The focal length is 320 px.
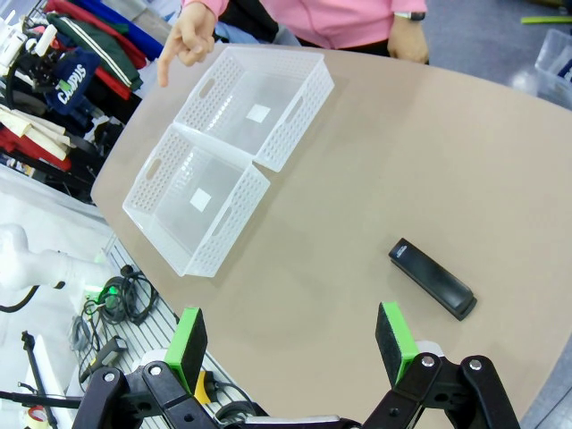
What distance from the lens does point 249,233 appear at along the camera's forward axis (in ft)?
1.756

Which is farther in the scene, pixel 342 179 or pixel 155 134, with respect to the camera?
pixel 155 134

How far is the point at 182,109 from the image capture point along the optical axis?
651 mm

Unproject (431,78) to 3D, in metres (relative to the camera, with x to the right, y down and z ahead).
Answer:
(0.234, -0.230, 0.454)

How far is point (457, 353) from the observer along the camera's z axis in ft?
1.055

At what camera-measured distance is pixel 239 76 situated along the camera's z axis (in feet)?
2.270

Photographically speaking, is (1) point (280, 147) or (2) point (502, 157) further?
(1) point (280, 147)

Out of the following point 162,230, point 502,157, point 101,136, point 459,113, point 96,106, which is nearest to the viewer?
point 502,157

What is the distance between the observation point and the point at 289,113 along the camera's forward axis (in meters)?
0.484

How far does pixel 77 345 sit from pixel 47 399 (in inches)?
18.02

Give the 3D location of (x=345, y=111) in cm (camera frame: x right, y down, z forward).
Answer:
(9.9, -18.4, 52.0)

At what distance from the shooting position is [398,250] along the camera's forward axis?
365 mm

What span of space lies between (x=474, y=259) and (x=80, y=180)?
2.749 m

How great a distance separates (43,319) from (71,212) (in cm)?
75.8

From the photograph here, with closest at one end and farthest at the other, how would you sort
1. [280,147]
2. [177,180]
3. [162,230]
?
[280,147]
[162,230]
[177,180]

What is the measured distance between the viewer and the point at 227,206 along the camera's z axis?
0.484m

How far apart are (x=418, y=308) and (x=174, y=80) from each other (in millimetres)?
899

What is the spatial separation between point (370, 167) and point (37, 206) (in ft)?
6.536

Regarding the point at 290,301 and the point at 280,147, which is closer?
the point at 290,301

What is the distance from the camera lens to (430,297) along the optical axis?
0.362m

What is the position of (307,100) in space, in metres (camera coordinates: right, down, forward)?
(0.033, -0.197, 0.507)

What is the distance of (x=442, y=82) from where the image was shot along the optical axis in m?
0.441

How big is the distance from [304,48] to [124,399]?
696 millimetres
